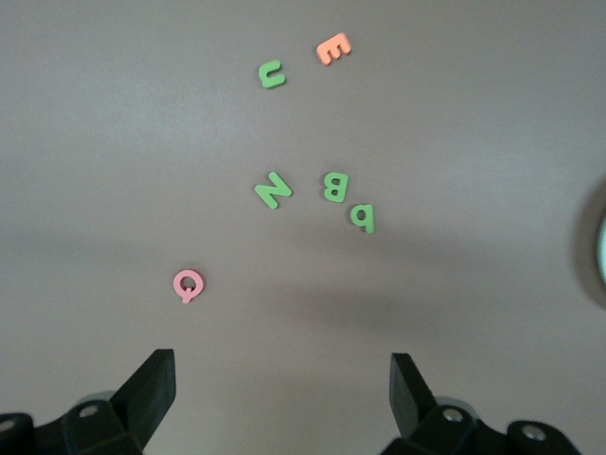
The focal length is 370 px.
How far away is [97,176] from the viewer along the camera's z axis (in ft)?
1.30

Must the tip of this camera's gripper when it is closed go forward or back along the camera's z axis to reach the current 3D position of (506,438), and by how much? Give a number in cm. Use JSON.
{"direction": "back", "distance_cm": 6.5}

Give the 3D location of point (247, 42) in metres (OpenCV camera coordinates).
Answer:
(-0.061, -0.198, 0.381)

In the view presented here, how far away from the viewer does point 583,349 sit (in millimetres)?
457

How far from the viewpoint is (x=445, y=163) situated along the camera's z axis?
0.41 meters

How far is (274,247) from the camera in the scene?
0.42m

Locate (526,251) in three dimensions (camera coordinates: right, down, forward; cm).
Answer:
(26.2, 2.4, 43.2)

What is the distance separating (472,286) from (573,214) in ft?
0.47

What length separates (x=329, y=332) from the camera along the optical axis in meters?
0.44

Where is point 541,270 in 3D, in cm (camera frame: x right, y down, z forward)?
(28.2, 4.7, 43.7)

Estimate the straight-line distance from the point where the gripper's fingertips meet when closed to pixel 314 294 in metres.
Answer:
0.27

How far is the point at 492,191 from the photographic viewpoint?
419 mm

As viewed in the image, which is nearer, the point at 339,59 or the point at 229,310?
the point at 339,59

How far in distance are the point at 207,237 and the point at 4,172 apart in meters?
0.23

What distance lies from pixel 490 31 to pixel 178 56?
1.094 ft

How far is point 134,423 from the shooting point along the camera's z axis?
0.388ft

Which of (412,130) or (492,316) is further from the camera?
(492,316)

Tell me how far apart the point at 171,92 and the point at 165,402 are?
0.34m

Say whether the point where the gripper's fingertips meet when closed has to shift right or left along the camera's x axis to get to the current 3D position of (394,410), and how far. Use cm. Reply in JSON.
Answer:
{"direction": "right", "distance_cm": 4.5}

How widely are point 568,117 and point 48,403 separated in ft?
2.26

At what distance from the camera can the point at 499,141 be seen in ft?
1.34

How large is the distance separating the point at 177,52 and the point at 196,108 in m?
0.06

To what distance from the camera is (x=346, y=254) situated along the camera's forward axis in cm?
42.2

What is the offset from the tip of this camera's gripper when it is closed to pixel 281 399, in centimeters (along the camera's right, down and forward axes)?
(-1.9, 14.4, 28.4)

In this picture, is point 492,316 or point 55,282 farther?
point 492,316
